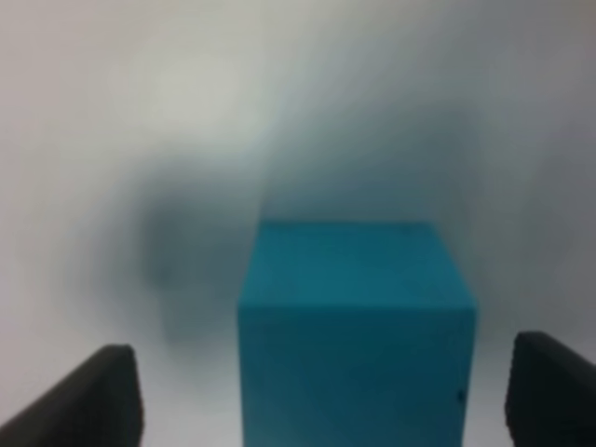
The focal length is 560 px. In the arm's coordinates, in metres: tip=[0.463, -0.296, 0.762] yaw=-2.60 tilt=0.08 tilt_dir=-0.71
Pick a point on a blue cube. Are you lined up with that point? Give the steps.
Blue cube: at (354, 326)
Spot straight below the gripper: (317, 371)
Gap right in the picture ≈ 0.006 m
Gap up in the picture ≈ 0.021 m
Picture right, in the arm's axes = (cos(yaw), sin(yaw)) = (cos(-2.60), sin(-2.60)) = (-0.857, -0.516)
Picture up, in the arm's axes = (-sin(yaw), cos(yaw)) = (0.516, -0.857)
Move = gap right × picture right + gap up × picture up = 0.006 × (-0.857, -0.516) + 0.021 × (0.516, -0.857) = (0.006, -0.021) m
New position = tip + move = (0.463, -0.296) + (0.006, -0.021) = (0.469, -0.317) m
Length of the move = √(0.006² + (-0.021)²) = 0.022 m
Lined up (within 0.02 m)? 0.022 ≥ 0.02, so no
